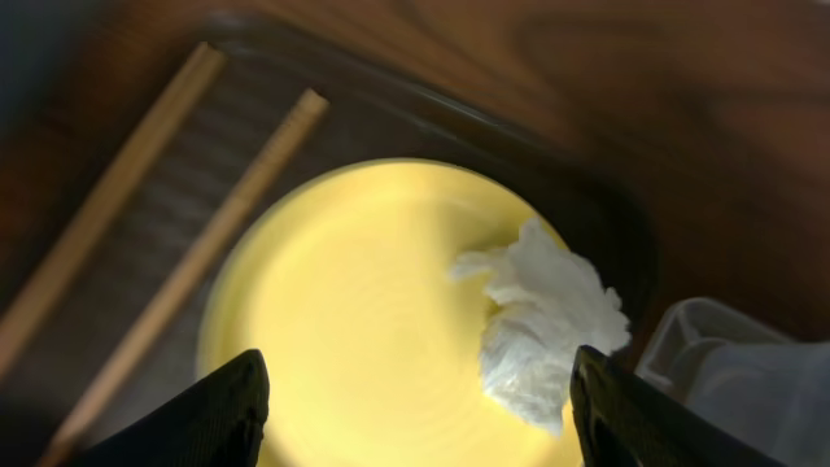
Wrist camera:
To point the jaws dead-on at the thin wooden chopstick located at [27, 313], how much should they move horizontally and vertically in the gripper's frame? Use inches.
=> 8.8 inches left, 2.8 inches down
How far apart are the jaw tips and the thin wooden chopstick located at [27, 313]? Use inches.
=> 10.5 inches
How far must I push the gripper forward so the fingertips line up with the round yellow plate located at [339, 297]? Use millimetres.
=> 127 millimetres
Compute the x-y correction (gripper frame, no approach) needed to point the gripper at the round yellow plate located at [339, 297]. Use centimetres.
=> 4.1 centimetres left, 6.0 centimetres down
